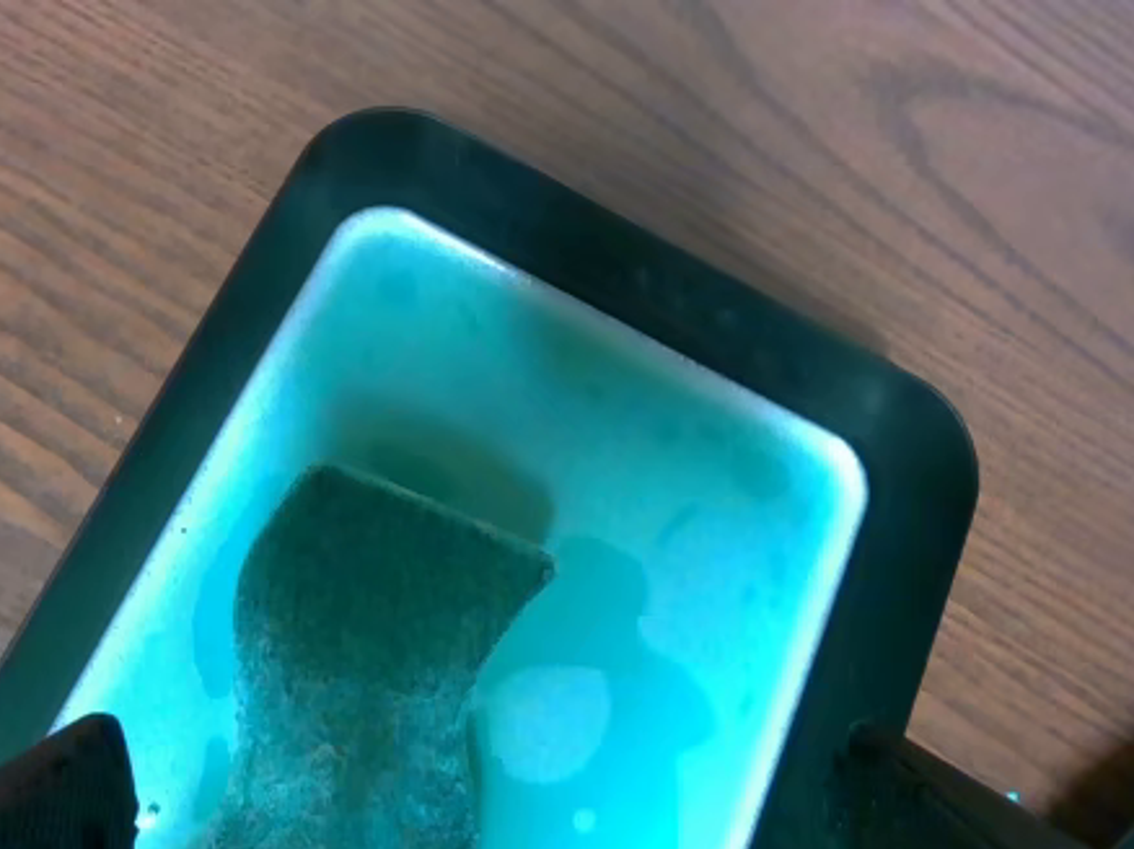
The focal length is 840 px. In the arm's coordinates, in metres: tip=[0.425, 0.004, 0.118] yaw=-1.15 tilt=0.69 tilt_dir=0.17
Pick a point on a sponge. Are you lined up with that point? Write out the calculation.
Sponge: pixel (387, 586)
Spot straight below the gripper: (391, 705)
Offset right in the image ≈ -0.002 m
Offset up in the image ≈ 0.026 m
Image right, in the arm's axes = (cos(yaw), sin(yaw)) = (cos(-1.15), sin(-1.15)) = (0.408, -0.913)
Image up, in the arm's axes = (-sin(yaw), cos(yaw)) = (0.913, 0.408)
Move = offset right × image right + offset up × image up = -0.002 × (0.408, -0.913) + 0.026 × (0.913, 0.408) = (0.023, 0.012) m
Target = tip + move = (0.425, 0.004) + (0.023, 0.012) = (0.448, 0.016) m
Distance to move = √(0.023² + 0.012²) = 0.026 m
Lined up (within 0.02 m)? 0.026 ≥ 0.02, so no
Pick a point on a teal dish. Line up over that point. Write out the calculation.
Teal dish: pixel (462, 340)
Spot straight below the gripper: (391, 705)
Offset right in the image ≈ 0.018 m
Offset up in the image ≈ 0.095 m
Image right, in the arm's axes = (cos(yaw), sin(yaw)) = (cos(-1.15), sin(-1.15)) = (0.408, -0.913)
Image up, in the arm's axes = (-sin(yaw), cos(yaw)) = (0.913, 0.408)
Move = offset right × image right + offset up × image up = 0.018 × (0.408, -0.913) + 0.095 × (0.913, 0.408) = (0.094, 0.022) m
Target = tip + move = (0.425, 0.004) + (0.094, 0.022) = (0.519, 0.026) m
Distance to move = √(0.094² + 0.022²) = 0.097 m
Already lined up (within 0.02 m)? 0.097 ≥ 0.02, so no
